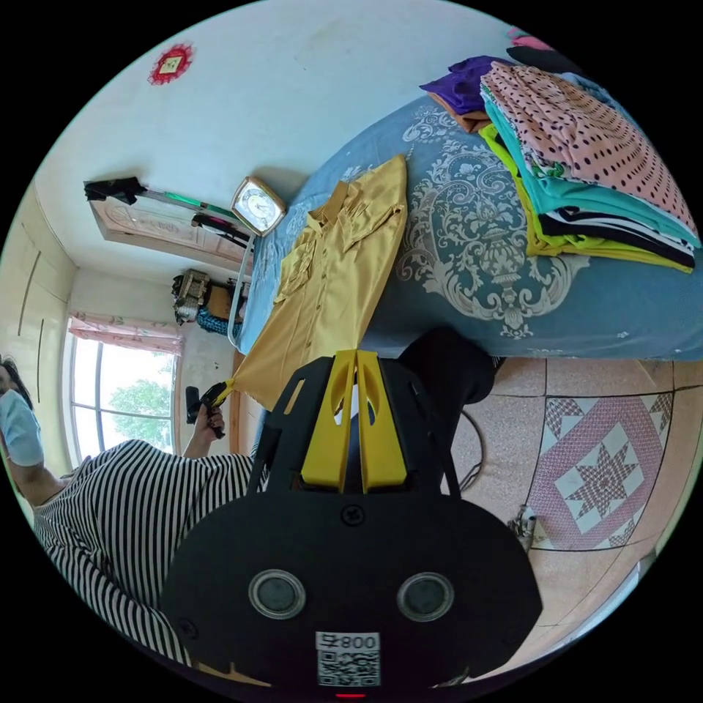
1. Length of the straight line joining point 448,407 and point 529,458?
1: 52 centimeters 2: 86 centimeters 3: 142 centimeters
1
2. Estimate the camera's range to point 381,489.
1: 3 centimeters 2: 8 centimeters 3: 6 centimeters 4: 4 centimeters
3
3. Under 20 centimeters from the camera, point 426,331?
1: No 2: Yes
1
